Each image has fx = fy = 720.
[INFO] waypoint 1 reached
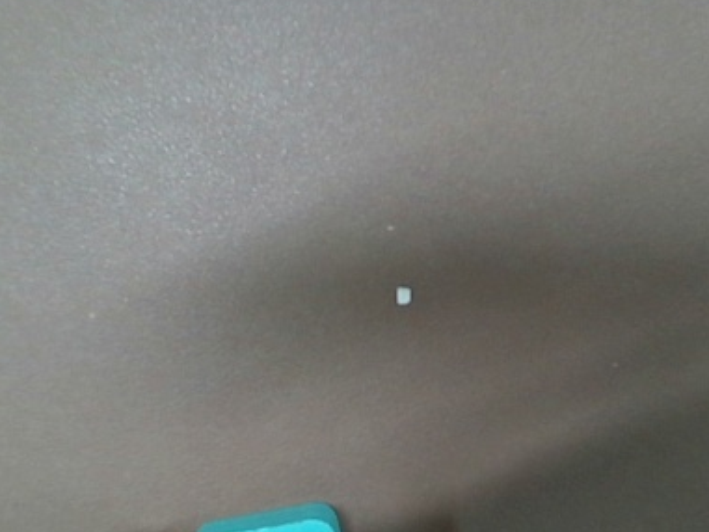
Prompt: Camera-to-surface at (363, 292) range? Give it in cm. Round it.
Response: approximately 14 cm

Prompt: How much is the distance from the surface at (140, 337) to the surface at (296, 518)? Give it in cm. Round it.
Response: approximately 5 cm

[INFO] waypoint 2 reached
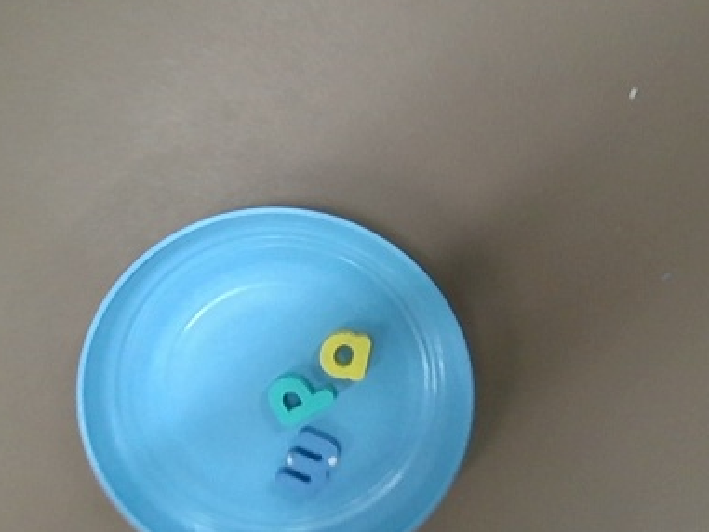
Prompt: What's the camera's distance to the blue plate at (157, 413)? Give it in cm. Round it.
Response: approximately 37 cm

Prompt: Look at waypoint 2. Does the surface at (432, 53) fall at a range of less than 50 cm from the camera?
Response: yes

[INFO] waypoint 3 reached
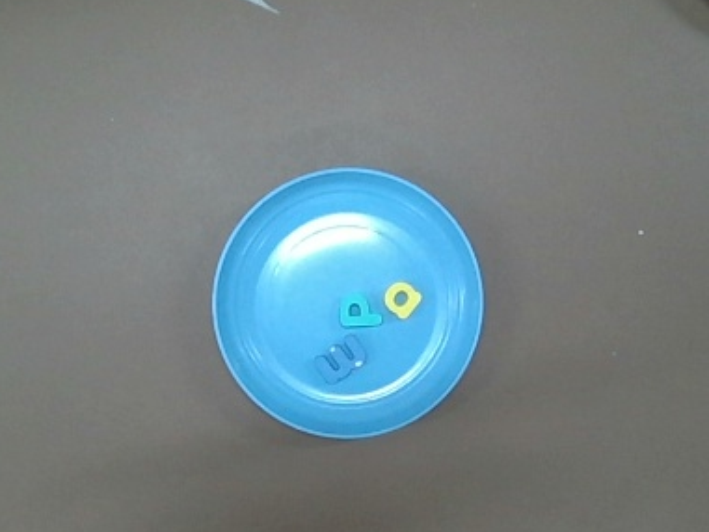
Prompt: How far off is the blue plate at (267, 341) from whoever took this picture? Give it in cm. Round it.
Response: approximately 54 cm

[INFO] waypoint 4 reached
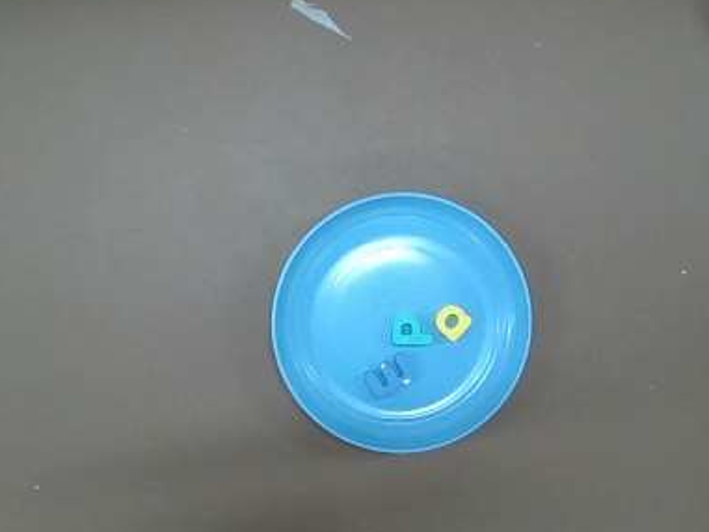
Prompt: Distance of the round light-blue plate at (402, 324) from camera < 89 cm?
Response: yes

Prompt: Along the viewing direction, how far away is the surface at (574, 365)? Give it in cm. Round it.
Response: approximately 58 cm

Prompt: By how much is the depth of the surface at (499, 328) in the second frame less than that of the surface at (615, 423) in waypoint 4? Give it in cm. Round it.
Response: 20 cm

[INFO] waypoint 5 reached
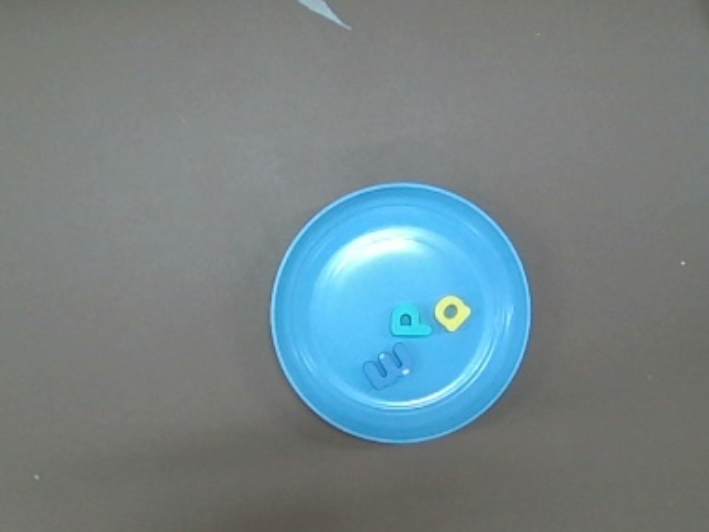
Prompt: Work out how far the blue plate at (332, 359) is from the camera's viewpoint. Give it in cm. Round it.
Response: approximately 56 cm

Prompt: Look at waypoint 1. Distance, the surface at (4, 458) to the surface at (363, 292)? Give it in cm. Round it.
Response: approximately 9 cm

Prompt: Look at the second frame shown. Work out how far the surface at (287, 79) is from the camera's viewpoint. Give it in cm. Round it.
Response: approximately 36 cm

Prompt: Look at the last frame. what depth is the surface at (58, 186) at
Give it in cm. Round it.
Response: approximately 55 cm

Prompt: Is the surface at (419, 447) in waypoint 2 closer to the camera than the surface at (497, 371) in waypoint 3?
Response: yes

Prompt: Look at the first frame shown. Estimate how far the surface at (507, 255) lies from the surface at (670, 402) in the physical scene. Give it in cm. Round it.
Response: approximately 4 cm

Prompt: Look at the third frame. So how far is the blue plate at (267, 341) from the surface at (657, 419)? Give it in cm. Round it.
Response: approximately 31 cm

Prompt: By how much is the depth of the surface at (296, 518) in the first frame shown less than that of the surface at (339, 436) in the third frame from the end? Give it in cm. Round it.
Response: 38 cm

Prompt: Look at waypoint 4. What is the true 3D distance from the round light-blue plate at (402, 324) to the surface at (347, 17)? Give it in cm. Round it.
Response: approximately 24 cm

